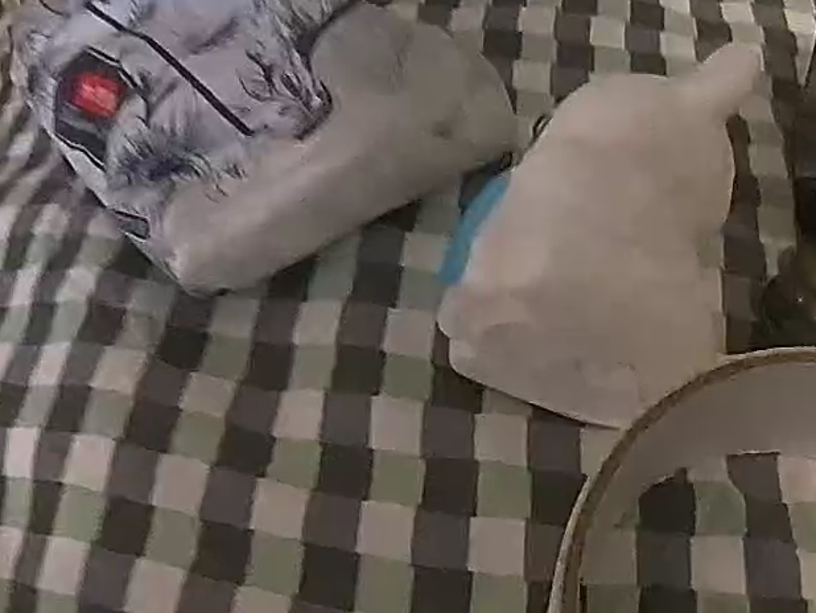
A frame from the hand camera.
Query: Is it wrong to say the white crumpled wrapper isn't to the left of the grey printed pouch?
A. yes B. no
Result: B
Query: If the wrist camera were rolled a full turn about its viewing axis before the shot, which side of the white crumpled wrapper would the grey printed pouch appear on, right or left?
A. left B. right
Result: A
